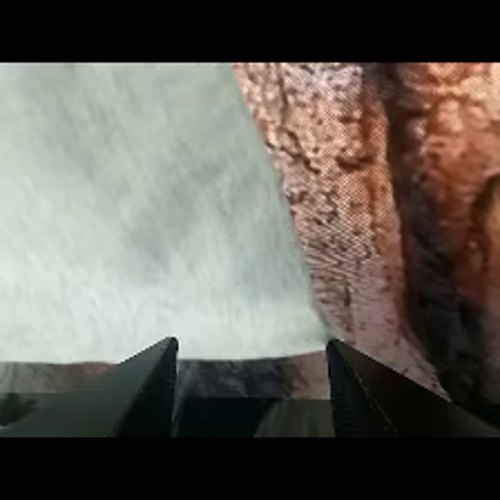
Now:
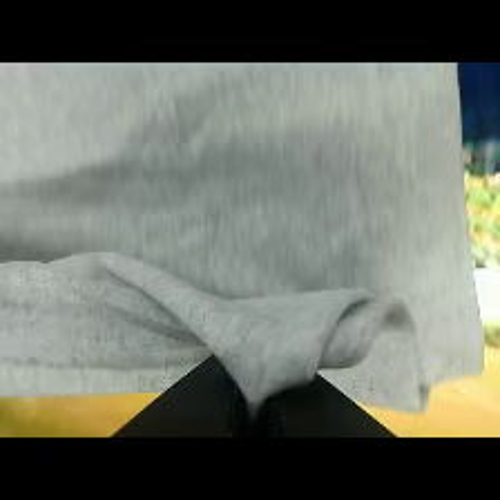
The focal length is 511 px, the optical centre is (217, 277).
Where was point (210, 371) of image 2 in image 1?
on the gripper
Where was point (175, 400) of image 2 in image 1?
on the gripper
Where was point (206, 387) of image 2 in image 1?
on the gripper
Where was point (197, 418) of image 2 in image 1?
on the gripper
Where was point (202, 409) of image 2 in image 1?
on the gripper
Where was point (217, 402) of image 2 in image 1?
on the gripper
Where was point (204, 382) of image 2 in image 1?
on the gripper
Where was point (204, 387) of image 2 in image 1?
on the gripper
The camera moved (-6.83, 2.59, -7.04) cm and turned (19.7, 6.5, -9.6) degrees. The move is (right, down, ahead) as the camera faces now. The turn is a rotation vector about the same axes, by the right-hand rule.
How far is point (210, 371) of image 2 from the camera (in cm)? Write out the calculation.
Match in image 1: it moves with the camera, so can't triangulate
Estimated depth: about 13.5 cm
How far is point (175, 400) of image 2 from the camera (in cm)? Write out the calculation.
Match in image 1: it moves with the camera, so can't triangulate
Estimated depth: about 11.6 cm
